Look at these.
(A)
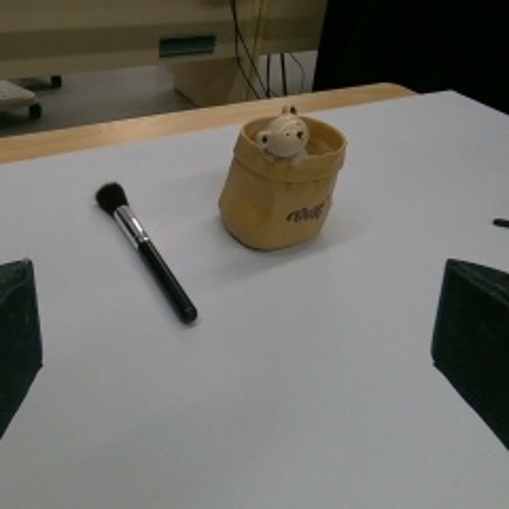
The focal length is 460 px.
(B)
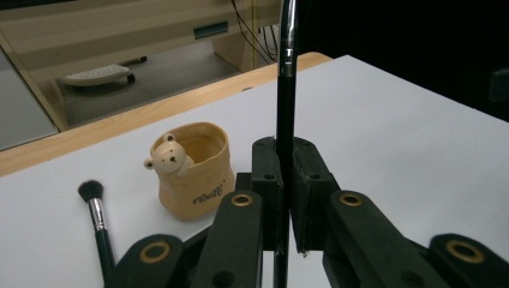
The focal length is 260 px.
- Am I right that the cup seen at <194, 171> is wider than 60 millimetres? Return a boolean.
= True
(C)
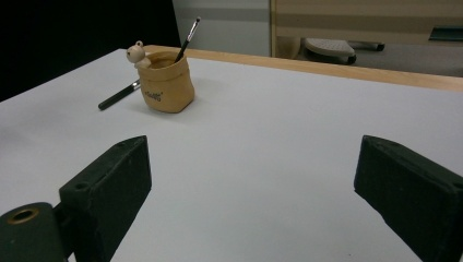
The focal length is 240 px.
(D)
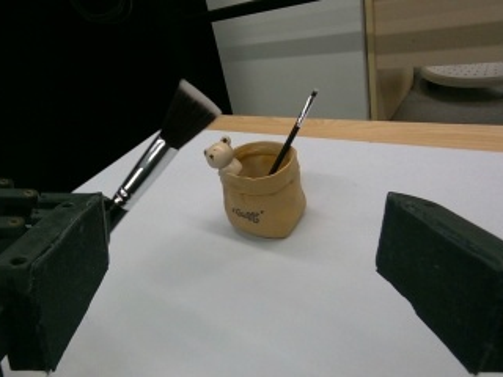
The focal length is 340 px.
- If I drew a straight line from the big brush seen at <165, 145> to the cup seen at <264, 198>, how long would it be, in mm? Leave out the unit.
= 157
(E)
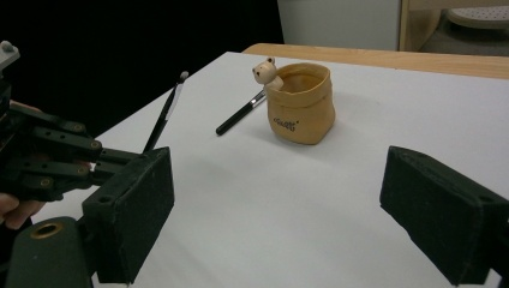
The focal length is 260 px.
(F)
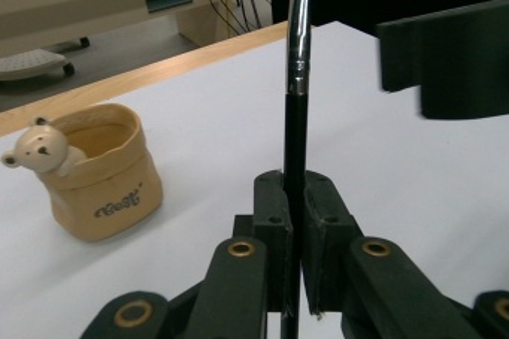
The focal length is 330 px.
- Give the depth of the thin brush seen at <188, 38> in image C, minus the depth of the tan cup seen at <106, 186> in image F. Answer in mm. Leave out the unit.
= 136
